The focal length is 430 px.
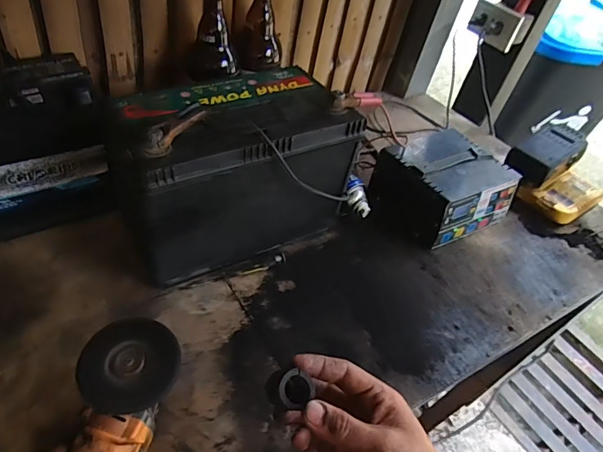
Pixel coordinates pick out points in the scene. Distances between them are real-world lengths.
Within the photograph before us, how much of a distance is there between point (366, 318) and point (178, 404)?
272mm

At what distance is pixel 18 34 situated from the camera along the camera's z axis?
0.591 m

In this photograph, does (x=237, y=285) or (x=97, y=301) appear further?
(x=237, y=285)

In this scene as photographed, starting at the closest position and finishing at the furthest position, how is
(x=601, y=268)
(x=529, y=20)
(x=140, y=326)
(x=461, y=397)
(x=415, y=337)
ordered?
1. (x=140, y=326)
2. (x=415, y=337)
3. (x=601, y=268)
4. (x=529, y=20)
5. (x=461, y=397)

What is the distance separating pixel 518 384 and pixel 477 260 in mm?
984

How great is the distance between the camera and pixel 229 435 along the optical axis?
0.445 m

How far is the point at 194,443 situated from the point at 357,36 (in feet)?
2.893

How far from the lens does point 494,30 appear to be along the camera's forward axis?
1.000m

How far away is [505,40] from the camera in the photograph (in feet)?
3.272

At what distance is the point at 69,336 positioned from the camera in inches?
19.28

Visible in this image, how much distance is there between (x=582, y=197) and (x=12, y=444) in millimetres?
912

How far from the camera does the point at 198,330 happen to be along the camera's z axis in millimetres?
533

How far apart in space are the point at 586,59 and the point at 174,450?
162.0 cm

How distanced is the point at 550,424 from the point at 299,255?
1.223m

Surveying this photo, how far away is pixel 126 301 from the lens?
0.539 meters

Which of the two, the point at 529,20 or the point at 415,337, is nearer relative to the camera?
the point at 415,337

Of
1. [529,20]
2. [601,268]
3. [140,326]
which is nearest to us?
[140,326]

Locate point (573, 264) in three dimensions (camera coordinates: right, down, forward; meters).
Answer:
(0.428, 0.063, 0.755)

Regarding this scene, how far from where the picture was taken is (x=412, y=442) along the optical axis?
0.306 metres

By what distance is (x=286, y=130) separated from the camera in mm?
531

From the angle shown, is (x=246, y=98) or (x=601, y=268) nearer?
(x=246, y=98)

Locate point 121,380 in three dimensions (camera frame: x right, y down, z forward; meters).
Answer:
(-0.168, 0.145, 0.376)

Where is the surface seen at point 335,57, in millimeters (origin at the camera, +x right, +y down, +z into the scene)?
(71, -375, 996)
